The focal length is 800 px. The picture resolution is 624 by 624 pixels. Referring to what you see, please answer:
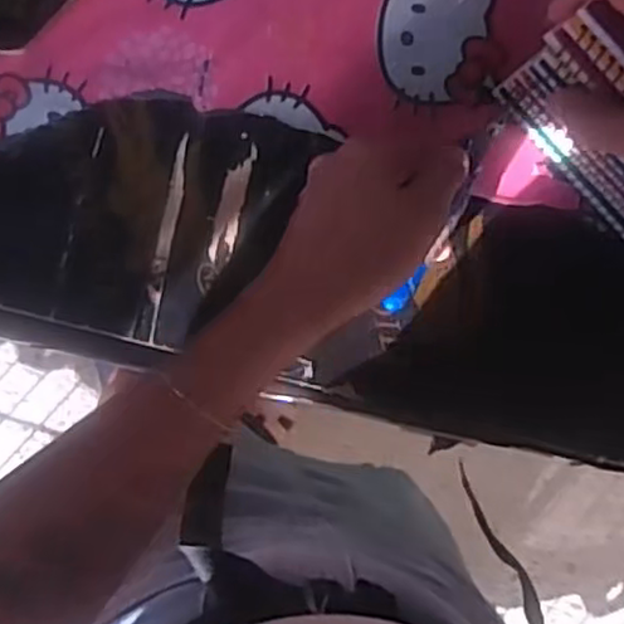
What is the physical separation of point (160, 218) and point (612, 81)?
244 mm

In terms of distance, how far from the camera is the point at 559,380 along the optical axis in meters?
0.49

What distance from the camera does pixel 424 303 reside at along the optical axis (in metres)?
0.47

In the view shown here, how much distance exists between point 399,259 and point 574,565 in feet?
3.87

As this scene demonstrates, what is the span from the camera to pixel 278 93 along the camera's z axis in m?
0.46

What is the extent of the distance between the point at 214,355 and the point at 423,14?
25.1cm

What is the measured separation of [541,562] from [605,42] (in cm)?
118.2

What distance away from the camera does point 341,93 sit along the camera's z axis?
0.46m

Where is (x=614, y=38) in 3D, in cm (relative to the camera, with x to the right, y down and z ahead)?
(13.5, -12.4, 36.0)

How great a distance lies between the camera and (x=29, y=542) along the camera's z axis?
33.1cm

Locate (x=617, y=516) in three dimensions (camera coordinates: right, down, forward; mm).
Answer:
(483, 315, 1427)

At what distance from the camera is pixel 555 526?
1405mm

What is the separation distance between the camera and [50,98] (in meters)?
0.44

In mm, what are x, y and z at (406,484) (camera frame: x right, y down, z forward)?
(87, 160, 823)

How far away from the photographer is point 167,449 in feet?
1.16

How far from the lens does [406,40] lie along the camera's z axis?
469 millimetres
